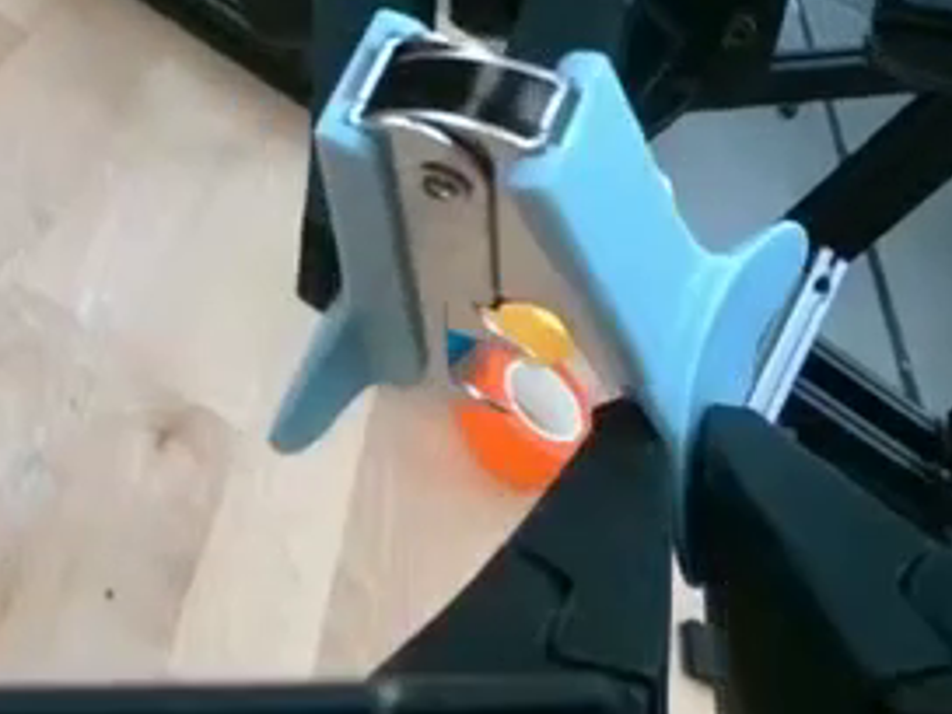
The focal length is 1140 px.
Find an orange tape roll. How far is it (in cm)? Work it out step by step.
Position in the image: (526, 439)
Edges: (497, 476), (539, 365)
Span in the image = sqrt((539 - 497)^2 + (476 - 365)^2) = 119 px
Actual span: about 5.4 cm
Distance = focal length * actual span / span in the image = 1140 * 5.4 / 119 = 51.7 cm
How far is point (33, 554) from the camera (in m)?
0.329
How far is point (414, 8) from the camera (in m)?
0.121
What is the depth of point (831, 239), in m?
0.610
